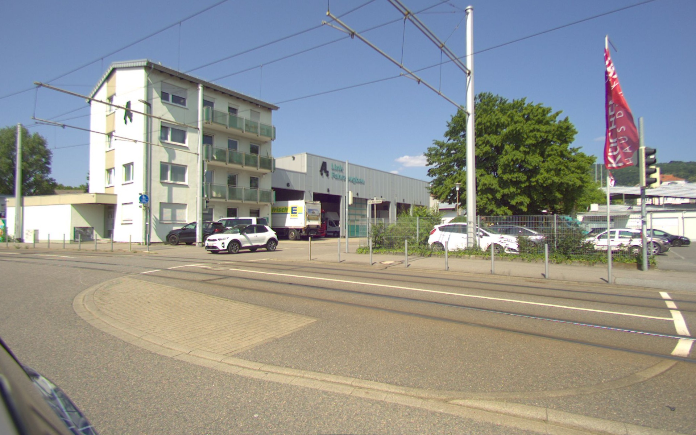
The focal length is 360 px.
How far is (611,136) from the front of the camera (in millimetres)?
11962

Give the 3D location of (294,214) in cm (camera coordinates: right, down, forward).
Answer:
(-442, -19, 3323)

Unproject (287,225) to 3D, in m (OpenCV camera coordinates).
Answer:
(-5.10, 0.81, 33.62)

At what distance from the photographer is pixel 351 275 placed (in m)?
10.5

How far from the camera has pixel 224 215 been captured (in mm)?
28901

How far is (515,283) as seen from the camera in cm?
903

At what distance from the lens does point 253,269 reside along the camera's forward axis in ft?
39.3

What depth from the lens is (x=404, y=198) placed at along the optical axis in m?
52.4

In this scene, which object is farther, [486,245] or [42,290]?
[486,245]

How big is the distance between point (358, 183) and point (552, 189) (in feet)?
71.6

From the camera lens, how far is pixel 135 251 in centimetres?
2043

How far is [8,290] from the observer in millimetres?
7918

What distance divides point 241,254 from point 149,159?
10.7 m

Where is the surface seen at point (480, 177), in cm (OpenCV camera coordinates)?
(1057, -290, 2768)

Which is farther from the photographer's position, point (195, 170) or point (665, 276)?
point (195, 170)

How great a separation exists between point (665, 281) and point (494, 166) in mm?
22242

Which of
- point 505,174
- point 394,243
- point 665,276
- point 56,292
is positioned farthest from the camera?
point 505,174

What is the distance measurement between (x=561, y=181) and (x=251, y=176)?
953 inches

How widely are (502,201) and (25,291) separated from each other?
29.4m

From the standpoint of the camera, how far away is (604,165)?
12089 mm

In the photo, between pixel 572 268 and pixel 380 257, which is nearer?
pixel 572 268

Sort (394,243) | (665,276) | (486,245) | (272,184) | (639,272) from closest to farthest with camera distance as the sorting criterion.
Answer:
(665,276) < (639,272) < (486,245) < (394,243) < (272,184)

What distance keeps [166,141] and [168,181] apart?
2817mm
